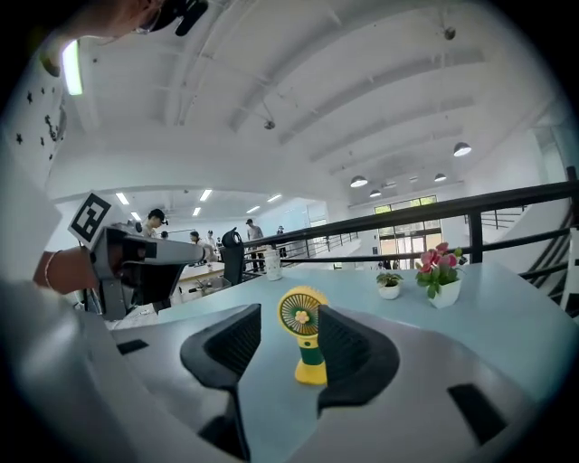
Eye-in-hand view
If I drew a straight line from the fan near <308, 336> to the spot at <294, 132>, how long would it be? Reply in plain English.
Best guess: 12.7 feet.
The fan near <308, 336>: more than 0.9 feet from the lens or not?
No
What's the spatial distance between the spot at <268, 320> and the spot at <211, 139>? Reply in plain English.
They're about 10.3 feet apart.
